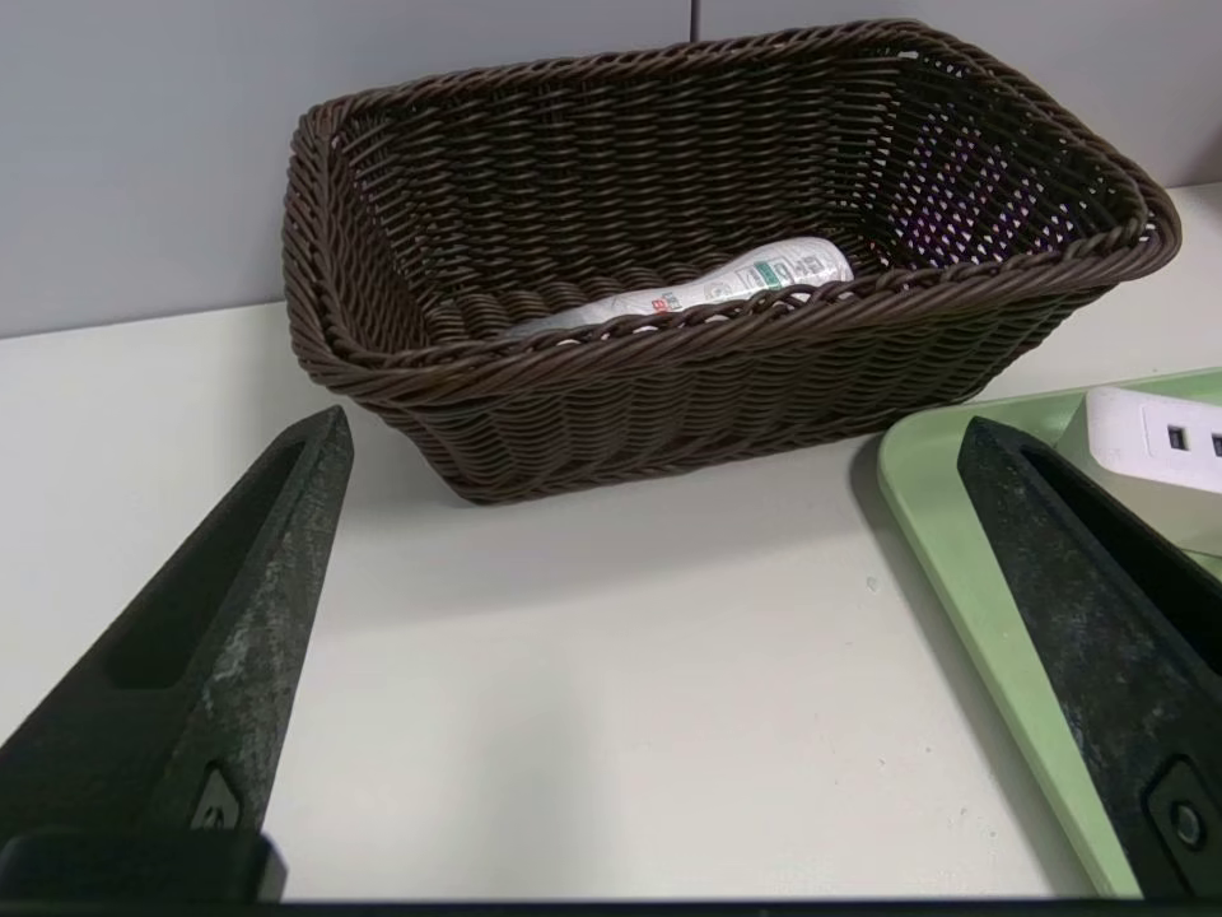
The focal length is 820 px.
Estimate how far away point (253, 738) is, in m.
0.081
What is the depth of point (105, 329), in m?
0.427
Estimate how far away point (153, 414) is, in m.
0.379
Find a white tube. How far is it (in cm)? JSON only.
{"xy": [802, 259], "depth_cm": 34.5}
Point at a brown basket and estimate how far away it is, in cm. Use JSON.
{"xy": [519, 189], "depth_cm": 39.0}
